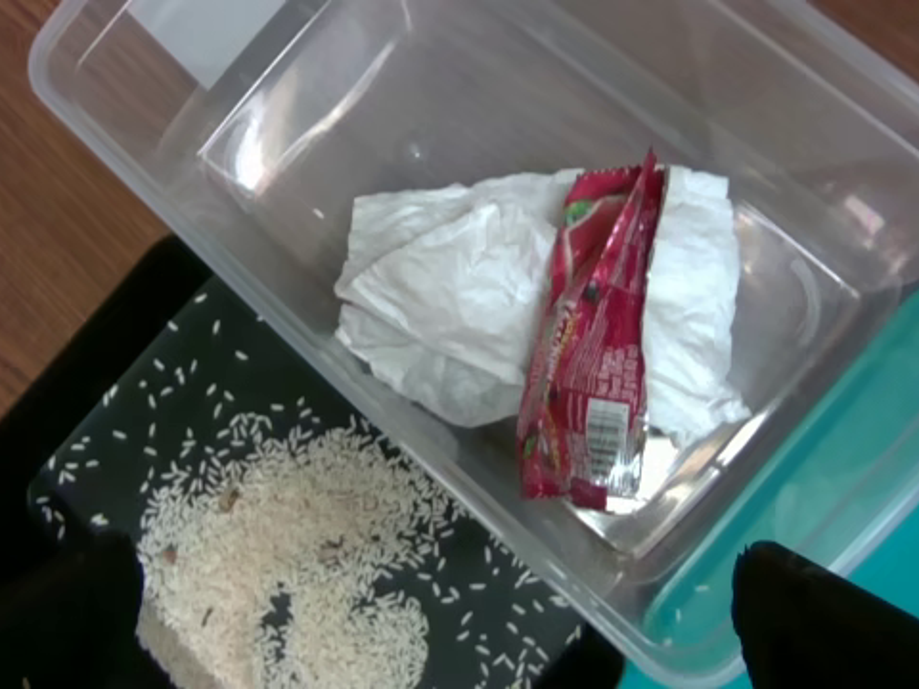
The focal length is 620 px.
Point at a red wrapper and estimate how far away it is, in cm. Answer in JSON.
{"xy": [592, 335], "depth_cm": 23.6}
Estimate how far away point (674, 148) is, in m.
0.290
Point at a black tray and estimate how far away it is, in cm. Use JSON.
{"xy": [75, 412], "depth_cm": 30.9}
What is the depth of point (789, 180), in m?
0.271
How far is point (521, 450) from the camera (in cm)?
20.6
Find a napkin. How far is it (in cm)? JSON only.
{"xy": [420, 286], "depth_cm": 23.5}
